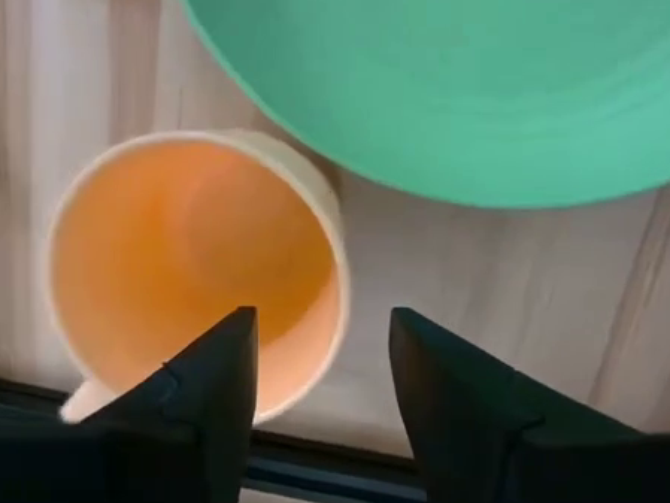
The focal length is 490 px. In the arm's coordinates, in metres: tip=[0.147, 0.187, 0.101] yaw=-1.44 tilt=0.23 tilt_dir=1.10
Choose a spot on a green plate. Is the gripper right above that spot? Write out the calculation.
Green plate: at (500, 90)
Spot straight below the gripper: (356, 240)
Offset right in the picture ≈ 0.053 m
Offset up in the picture ≈ 0.062 m
Picture right, in the arm's axes = (cos(yaw), sin(yaw)) = (cos(-1.44), sin(-1.44)) = (0.130, -0.991)
Picture up, in the arm's axes = (-sin(yaw), cos(yaw)) = (0.991, 0.130)
Move = offset right · picture right + offset up · picture up = 0.053 · (0.130, -0.991) + 0.062 · (0.991, 0.130) = (0.068, -0.044) m
New position = tip + move = (0.147, 0.187) + (0.068, -0.044) = (0.215, 0.143) m
Distance to move = √(0.068² + (-0.044)²) = 0.081 m
Lined up (within 0.02 m)? 0.081 ≥ 0.02, so no
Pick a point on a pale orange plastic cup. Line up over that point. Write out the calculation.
Pale orange plastic cup: at (196, 235)
Spot straight below the gripper: (356, 240)
Offset right in the picture ≈ -0.070 m
Offset up in the picture ≈ 0.002 m
Picture right, in the arm's axes = (cos(yaw), sin(yaw)) = (cos(-1.44), sin(-1.44)) = (0.130, -0.991)
Picture up, in the arm's axes = (-sin(yaw), cos(yaw)) = (0.991, 0.130)
Move = offset right · picture right + offset up · picture up = -0.070 · (0.130, -0.991) + 0.002 · (0.991, 0.130) = (-0.007, 0.070) m
New position = tip + move = (0.147, 0.187) + (-0.007, 0.070) = (0.140, 0.257) m
Distance to move = √((-0.007)² + 0.070²) = 0.070 m
Lined up before moving (within 0.02 m)? 0.070 ≥ 0.02, so no
